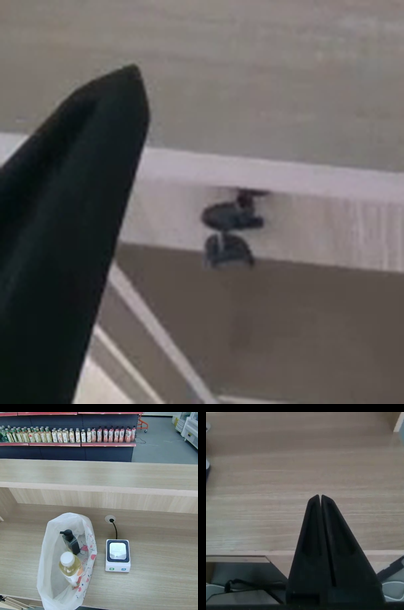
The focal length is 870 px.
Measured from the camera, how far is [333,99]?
0.41m

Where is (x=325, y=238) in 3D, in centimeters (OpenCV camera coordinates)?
(7.0, 2.1, 49.2)

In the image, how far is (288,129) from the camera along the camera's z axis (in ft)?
1.33

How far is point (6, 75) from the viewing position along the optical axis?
44.9 centimetres

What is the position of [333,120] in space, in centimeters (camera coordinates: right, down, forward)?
(6.1, -3.7, 40.2)

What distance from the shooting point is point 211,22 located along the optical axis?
1.453 ft

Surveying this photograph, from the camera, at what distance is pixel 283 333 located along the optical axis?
3.191ft

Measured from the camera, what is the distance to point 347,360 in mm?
946

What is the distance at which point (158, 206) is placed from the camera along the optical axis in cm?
49.5

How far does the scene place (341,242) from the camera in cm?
49.7

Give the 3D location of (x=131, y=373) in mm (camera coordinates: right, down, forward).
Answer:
(-60, 161, 879)

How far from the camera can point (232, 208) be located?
0.44 meters
